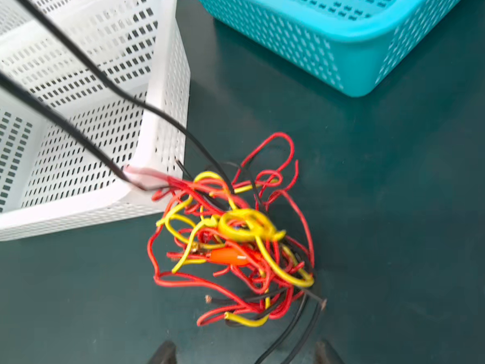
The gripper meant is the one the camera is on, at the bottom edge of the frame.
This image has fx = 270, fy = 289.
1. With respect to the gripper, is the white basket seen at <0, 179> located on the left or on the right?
left
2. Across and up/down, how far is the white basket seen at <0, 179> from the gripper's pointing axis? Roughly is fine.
left by 34 cm; down by 6 cm
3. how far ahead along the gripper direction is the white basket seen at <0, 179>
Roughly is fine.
29 cm
